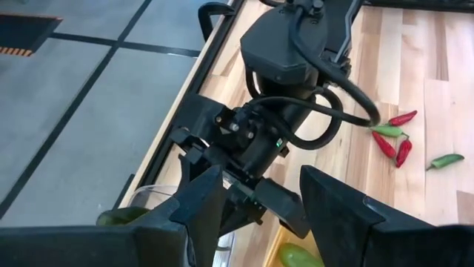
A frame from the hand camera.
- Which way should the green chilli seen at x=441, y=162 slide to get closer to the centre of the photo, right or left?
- left
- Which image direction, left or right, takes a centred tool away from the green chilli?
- left
